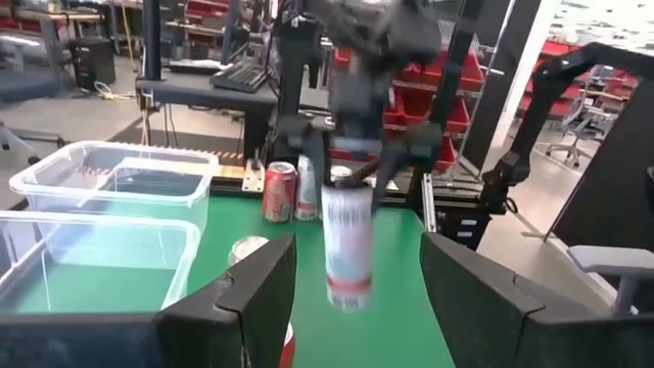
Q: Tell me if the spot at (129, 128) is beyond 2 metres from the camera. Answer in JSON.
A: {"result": true}
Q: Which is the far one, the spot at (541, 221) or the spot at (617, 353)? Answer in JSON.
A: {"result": "spot at (541, 221)"}
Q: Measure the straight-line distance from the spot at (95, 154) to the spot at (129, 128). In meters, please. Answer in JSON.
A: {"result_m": 3.04}
